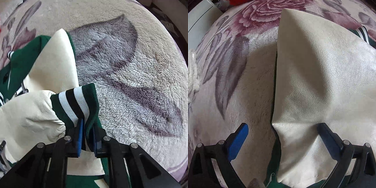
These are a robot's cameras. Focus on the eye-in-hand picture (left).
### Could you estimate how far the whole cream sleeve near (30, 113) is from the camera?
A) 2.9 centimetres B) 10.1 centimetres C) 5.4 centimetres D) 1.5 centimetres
B

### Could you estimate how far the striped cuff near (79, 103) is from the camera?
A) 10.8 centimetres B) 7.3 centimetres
A

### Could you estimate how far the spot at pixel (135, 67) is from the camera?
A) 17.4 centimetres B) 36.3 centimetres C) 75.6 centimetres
A

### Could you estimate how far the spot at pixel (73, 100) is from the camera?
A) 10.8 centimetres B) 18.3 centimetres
A

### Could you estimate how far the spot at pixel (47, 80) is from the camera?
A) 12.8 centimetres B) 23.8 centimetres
A

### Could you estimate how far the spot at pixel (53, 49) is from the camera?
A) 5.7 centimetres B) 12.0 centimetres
B

